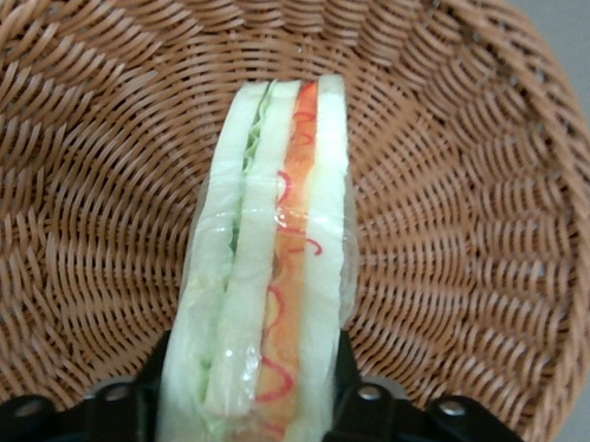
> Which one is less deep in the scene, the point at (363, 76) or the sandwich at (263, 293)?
sandwich at (263, 293)
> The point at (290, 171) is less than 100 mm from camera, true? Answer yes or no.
No.
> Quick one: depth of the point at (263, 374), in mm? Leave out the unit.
129
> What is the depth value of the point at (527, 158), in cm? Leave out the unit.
19.3
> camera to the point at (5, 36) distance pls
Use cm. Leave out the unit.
17.0
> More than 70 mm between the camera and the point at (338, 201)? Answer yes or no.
Yes.
